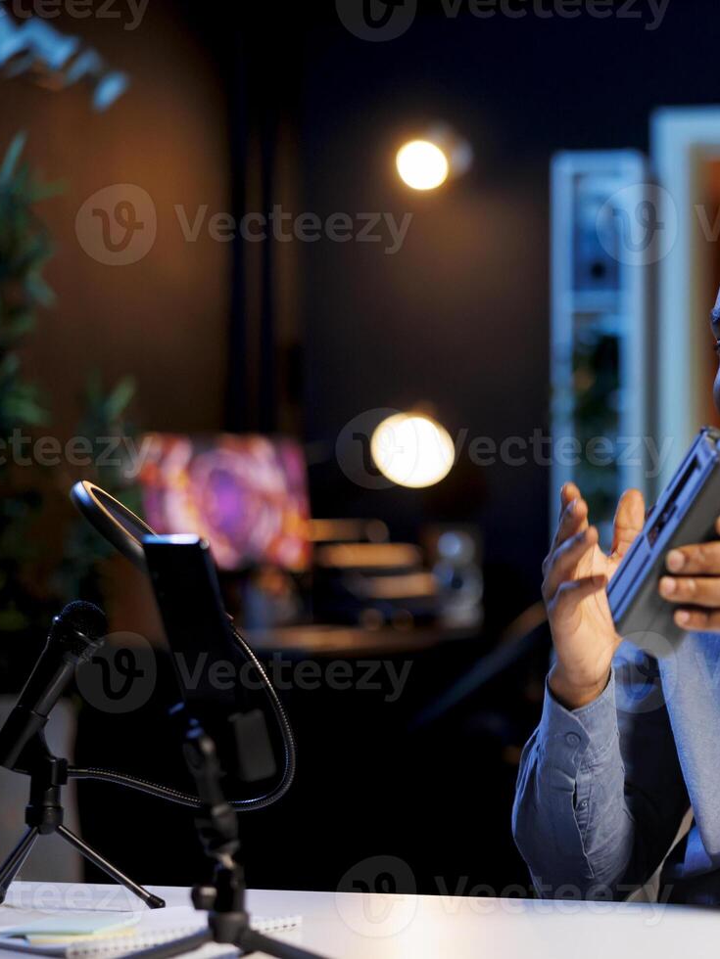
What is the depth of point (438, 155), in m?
9.851
